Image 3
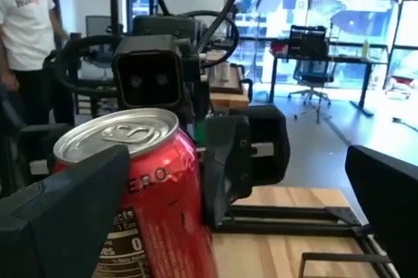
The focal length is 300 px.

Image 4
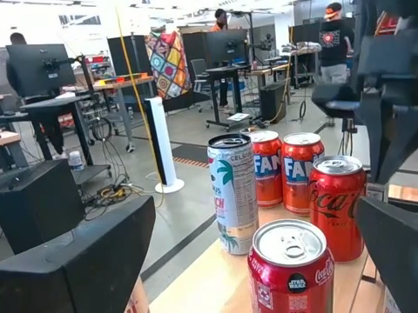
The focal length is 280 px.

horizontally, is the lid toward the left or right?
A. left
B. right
B. right
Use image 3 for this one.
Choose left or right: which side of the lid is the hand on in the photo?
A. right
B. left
A. right
